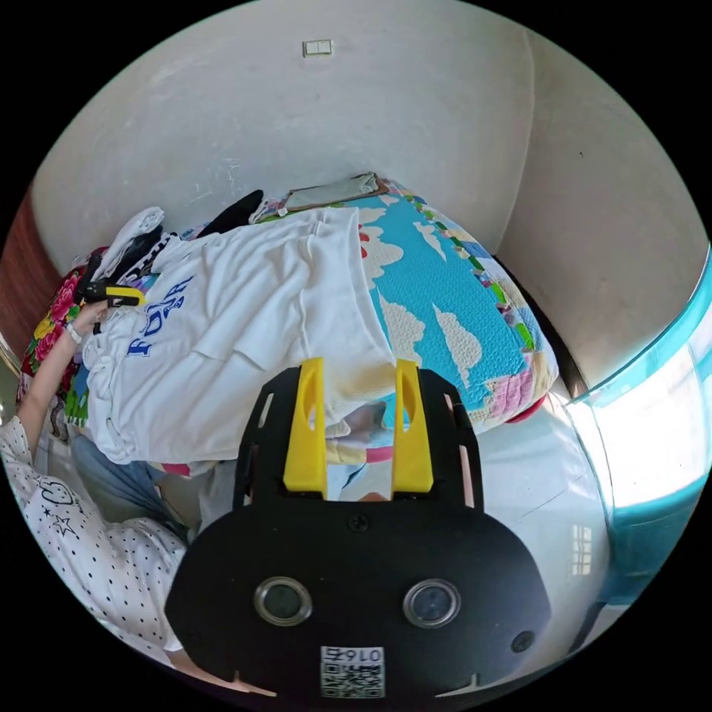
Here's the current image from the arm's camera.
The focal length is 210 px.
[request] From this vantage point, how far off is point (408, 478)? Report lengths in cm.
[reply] 6.0cm
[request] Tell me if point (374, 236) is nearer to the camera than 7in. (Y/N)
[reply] N
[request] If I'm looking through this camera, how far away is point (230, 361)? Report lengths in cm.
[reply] 27.7cm
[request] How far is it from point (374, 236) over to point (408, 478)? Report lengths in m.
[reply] 0.480m
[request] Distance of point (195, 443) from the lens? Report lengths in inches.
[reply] 9.1in
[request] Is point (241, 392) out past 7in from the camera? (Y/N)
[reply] Y
